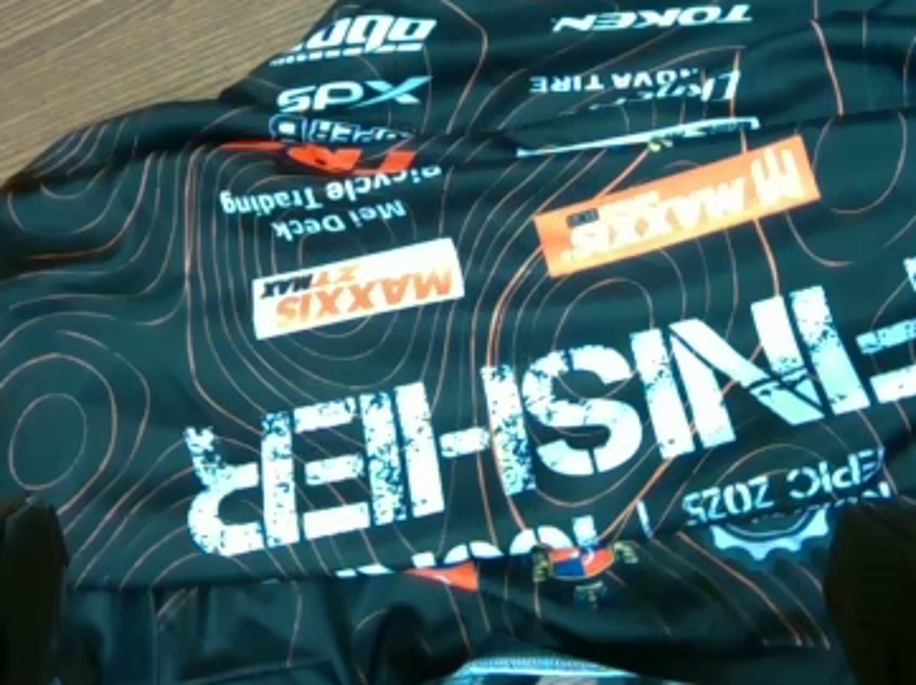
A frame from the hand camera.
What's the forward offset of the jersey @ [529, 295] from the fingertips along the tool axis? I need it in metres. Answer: Measured along the approach axis, the fingertips are short of the jersey @ [529, 295] by 0.207 metres.
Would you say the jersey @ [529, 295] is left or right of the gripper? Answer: To reach the jersey @ [529, 295], the hand has to go right.
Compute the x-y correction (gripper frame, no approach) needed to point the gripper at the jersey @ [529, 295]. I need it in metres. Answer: The in-plane displacement from the gripper axis to the jersey @ [529, 295] amounts to 0.031 metres right and 0.080 metres down.
